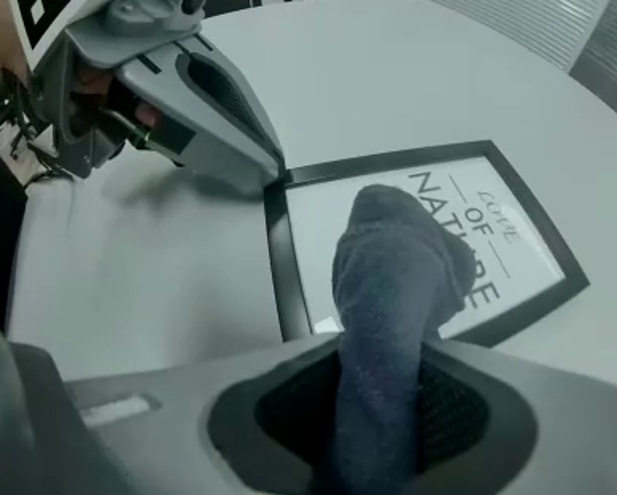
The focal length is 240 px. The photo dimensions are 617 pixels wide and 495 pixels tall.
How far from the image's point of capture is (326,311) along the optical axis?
132mm

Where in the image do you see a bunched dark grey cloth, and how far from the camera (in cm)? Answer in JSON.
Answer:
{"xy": [385, 274], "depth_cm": 8.8}

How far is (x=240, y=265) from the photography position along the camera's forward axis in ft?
0.49

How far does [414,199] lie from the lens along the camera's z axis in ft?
0.35

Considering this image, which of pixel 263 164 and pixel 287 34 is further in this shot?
pixel 287 34

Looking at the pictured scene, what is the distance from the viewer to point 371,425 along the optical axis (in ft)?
0.23

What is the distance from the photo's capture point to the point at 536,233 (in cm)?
12.8

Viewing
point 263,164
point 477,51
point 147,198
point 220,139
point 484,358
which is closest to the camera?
point 484,358

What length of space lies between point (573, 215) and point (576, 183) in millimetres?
52

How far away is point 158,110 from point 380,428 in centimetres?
15.6

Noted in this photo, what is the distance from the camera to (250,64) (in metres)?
0.28

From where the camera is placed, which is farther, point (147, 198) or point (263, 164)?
point (147, 198)

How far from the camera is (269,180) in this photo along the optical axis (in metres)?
0.15

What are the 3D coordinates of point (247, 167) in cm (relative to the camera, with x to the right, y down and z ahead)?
(-3.7, -4.6, 13.9)

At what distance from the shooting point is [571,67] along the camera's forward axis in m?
0.40

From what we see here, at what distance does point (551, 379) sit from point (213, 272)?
0.17 meters

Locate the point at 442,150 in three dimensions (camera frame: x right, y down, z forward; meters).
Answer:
(0.110, -0.081, 0.169)

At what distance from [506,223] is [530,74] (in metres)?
0.39
